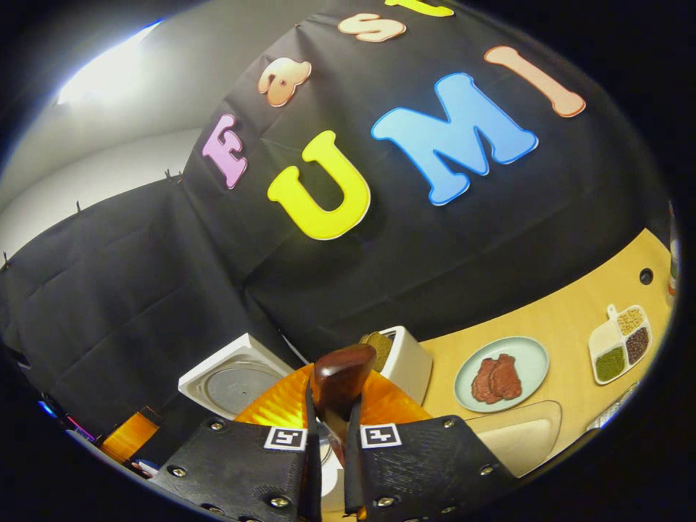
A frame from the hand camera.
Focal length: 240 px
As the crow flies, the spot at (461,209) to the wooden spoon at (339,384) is 557 mm.
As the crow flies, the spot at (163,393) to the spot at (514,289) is 1514 mm.
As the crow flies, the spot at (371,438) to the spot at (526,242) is 607 mm.
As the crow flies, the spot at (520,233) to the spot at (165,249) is 1456 mm.
